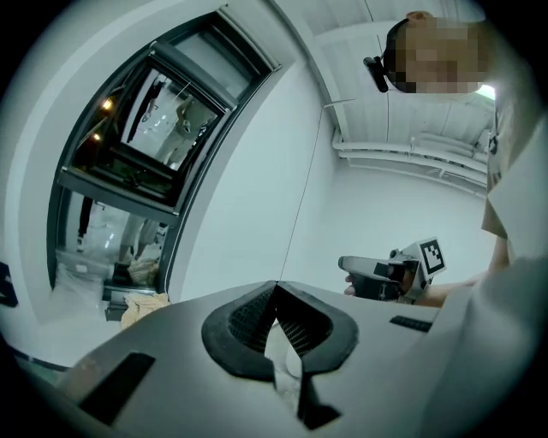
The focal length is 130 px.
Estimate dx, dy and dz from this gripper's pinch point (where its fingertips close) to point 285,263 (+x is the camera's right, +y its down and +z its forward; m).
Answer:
(0.092, 0.375, 1.101)

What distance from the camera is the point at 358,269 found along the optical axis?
0.188m

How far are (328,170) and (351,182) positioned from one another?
1.539 feet

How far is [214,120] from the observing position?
0.727 metres

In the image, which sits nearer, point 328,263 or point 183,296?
point 183,296

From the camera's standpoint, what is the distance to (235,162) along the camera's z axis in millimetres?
595

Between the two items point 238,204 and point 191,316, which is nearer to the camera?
point 191,316

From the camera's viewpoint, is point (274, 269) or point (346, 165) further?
point (346, 165)

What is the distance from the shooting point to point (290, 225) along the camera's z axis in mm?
1128

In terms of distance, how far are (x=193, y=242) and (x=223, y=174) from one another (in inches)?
13.63

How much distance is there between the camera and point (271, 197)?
0.862 meters

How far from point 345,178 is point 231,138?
1.744m

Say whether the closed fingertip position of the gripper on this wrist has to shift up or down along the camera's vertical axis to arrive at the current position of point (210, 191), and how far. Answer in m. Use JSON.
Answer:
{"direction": "up", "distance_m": 0.187}

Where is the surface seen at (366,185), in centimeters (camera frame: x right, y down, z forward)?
(130.7, -47.9, 159.7)

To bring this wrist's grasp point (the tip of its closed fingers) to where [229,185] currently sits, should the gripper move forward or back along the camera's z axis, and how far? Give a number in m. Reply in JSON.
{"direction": "forward", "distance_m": 0.492}

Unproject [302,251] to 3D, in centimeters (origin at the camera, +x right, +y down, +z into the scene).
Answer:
(31.8, 37.5, 145.7)

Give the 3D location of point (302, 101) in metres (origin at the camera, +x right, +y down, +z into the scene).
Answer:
(0.237, -1.013, 0.878)

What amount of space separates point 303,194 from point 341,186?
983 mm

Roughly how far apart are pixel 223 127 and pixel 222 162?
33.0cm

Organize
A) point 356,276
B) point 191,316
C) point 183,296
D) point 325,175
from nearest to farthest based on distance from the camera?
point 191,316, point 356,276, point 183,296, point 325,175

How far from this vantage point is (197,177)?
2.263ft

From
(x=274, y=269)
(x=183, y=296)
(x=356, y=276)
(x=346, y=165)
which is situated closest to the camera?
(x=356, y=276)

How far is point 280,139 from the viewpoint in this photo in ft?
2.598

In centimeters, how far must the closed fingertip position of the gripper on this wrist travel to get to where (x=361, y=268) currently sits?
15.9

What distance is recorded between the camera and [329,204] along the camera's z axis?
181.2cm

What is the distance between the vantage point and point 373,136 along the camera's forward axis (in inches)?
55.94

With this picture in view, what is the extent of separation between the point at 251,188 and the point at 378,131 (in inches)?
77.11
